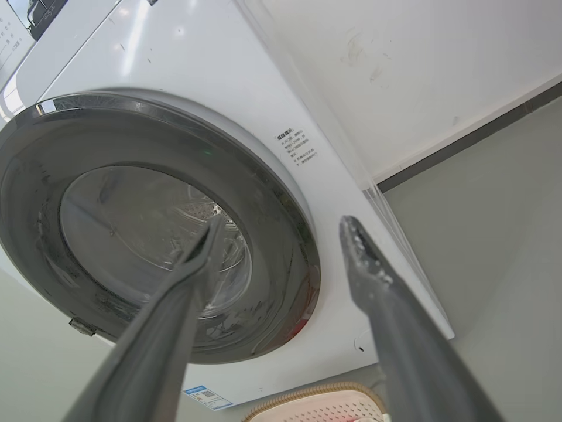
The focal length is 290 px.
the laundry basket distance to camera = 0.495 m
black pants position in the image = no black pants in view
